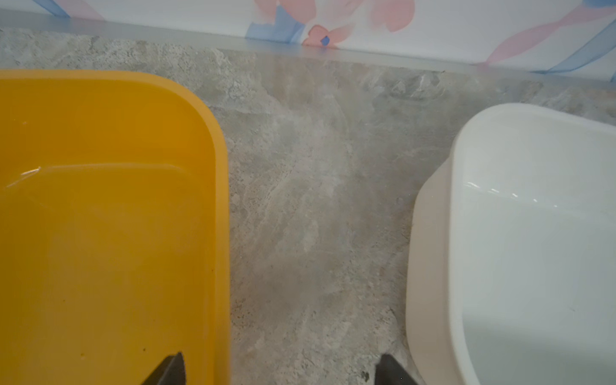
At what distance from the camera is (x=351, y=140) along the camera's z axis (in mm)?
226

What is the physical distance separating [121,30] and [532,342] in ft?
1.210

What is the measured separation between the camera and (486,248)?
205mm

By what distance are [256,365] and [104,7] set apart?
0.297 meters

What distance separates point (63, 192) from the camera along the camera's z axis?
0.167 meters

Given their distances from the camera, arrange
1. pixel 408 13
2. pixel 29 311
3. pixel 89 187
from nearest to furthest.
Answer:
pixel 29 311
pixel 89 187
pixel 408 13

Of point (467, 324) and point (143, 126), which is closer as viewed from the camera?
point (143, 126)

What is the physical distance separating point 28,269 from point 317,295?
170 mm

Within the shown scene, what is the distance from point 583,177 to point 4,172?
363 mm

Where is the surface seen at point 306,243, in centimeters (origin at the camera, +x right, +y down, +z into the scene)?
(-0.2, 3.2, 18.7)

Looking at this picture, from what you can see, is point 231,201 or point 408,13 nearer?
point 231,201

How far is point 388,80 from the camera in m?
0.257

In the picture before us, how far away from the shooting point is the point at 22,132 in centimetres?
15.0

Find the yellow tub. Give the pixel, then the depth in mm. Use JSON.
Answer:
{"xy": [53, 231], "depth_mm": 158}

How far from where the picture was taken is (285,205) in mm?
195

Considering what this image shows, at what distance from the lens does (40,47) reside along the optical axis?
210 mm

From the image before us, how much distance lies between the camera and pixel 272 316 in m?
0.167

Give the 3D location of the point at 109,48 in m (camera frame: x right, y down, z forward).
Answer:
(-0.161, -0.108, 0.221)
